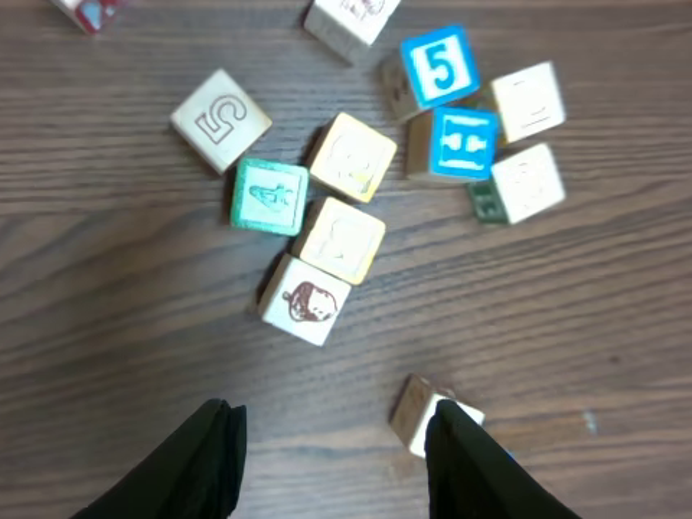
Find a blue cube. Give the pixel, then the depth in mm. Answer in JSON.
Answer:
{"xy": [463, 143], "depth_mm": 214}

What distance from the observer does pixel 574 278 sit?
0.886 feet

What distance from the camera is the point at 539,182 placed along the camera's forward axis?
0.23 metres

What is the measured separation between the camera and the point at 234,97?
0.19 metres

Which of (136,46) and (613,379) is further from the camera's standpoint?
(613,379)

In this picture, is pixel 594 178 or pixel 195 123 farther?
pixel 594 178

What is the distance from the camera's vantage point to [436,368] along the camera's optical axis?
254 millimetres

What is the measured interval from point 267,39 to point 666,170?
9.28 inches

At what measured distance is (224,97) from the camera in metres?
0.19

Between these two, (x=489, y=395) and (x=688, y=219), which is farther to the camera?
(x=688, y=219)

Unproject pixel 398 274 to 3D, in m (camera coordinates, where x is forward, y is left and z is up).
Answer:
(0.244, -0.027, -0.008)

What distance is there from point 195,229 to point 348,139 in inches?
3.27

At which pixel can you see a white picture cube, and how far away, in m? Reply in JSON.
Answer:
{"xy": [306, 302], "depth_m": 0.203}

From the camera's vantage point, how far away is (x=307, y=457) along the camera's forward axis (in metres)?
0.24

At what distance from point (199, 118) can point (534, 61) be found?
17.9cm

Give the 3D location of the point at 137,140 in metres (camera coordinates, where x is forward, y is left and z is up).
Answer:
(0.209, 0.095, 0.055)

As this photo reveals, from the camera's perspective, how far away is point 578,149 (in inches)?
10.37

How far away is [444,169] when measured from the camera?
0.21 m

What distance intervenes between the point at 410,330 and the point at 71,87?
0.653 ft
